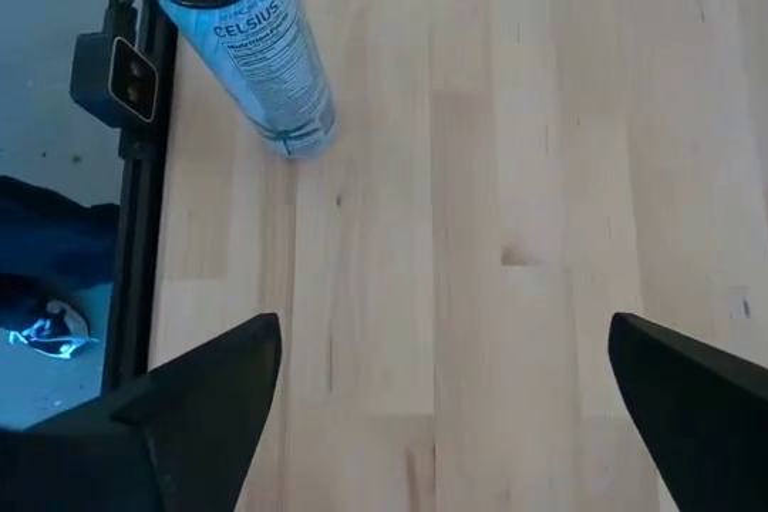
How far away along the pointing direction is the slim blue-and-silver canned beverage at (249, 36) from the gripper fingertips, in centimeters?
11.6 cm
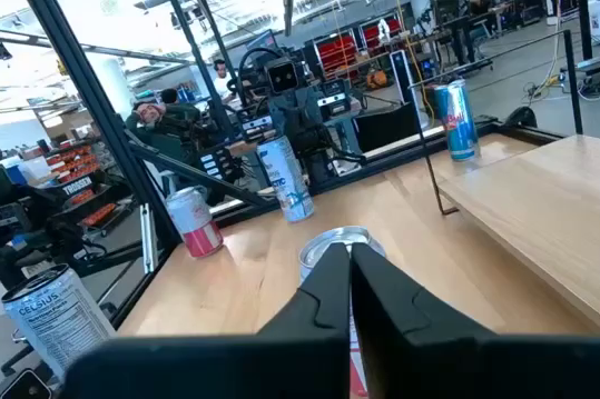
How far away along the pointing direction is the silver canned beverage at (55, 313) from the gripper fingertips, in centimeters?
15.8 cm
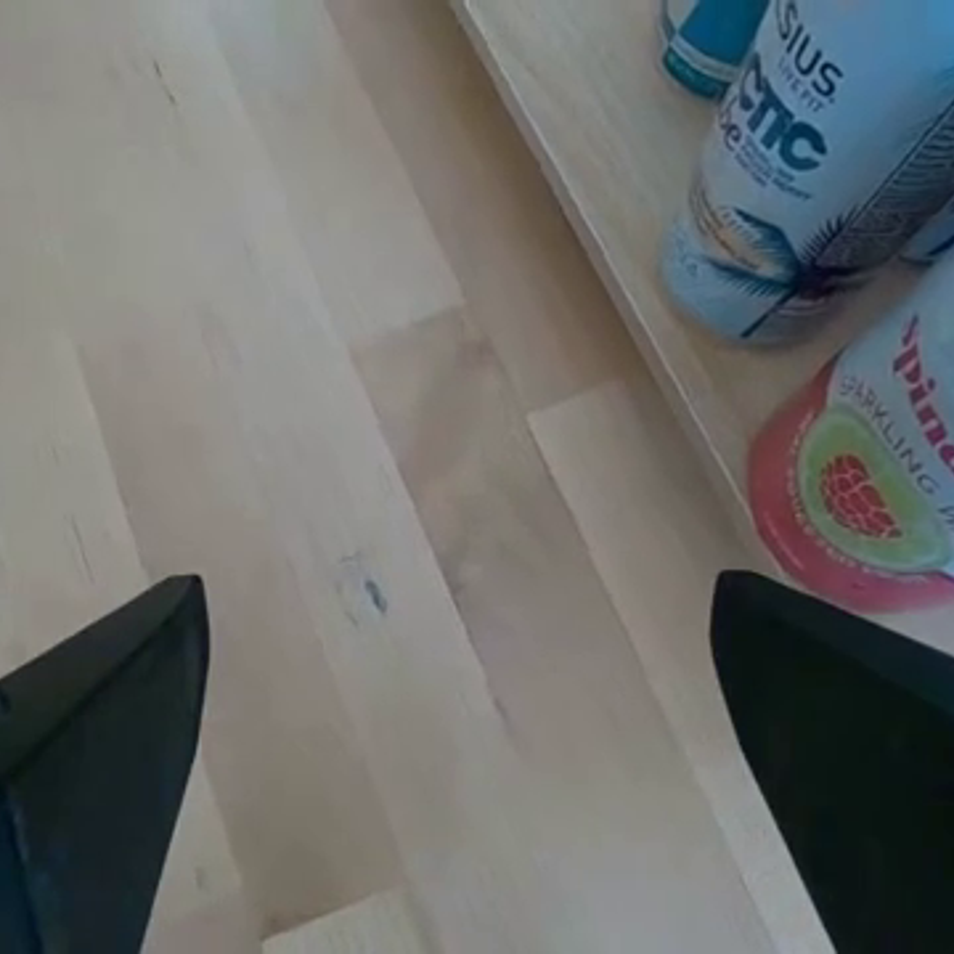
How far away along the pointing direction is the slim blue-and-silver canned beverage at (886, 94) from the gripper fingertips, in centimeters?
7.6 cm
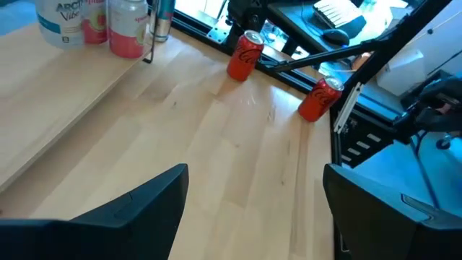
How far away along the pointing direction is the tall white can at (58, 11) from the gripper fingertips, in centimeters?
31.6 cm
